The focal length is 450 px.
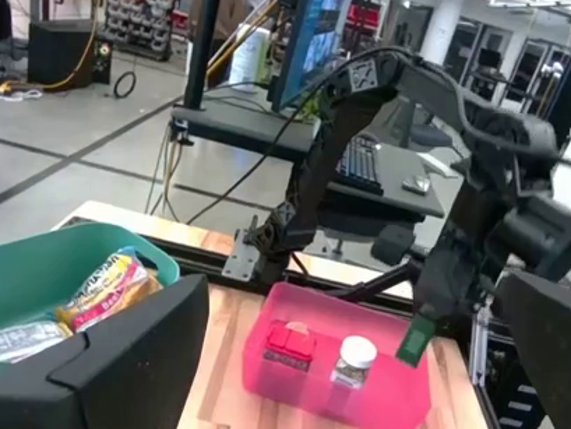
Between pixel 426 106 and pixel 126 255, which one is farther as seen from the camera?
pixel 126 255

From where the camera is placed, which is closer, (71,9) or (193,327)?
(193,327)

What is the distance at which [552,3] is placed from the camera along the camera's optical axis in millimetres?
4356

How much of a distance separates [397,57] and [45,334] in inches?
21.54

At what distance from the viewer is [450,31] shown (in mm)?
4581

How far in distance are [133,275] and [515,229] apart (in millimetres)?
474

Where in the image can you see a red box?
[289,345]

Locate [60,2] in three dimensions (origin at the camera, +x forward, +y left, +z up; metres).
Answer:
(4.407, 2.125, 2.016)

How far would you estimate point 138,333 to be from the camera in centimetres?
7.7

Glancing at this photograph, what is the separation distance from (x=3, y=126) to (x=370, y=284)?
3.530 metres

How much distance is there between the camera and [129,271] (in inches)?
24.64

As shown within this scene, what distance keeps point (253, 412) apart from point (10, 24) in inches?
196.14

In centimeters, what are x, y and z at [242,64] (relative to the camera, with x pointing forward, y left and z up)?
(149.9, 14.0, 49.2)

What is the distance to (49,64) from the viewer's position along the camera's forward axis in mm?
4249

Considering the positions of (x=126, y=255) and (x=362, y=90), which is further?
(x=126, y=255)

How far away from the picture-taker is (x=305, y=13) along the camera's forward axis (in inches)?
39.44

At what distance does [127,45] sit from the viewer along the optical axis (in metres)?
5.529

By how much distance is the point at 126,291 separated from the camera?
1.996 feet
